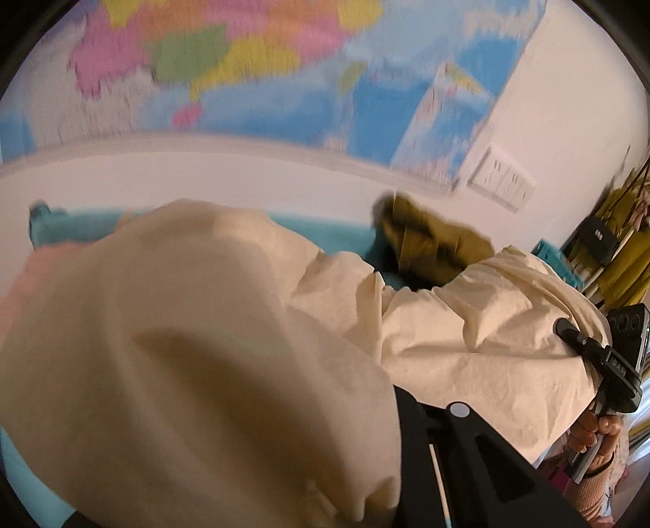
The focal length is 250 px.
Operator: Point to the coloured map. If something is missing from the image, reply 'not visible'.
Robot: (x=244, y=81)
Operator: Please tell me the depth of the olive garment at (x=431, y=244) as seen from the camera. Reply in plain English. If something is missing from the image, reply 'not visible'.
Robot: It's about 36.4cm away.
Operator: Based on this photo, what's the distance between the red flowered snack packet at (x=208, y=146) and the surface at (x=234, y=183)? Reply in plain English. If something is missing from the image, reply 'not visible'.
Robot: not visible
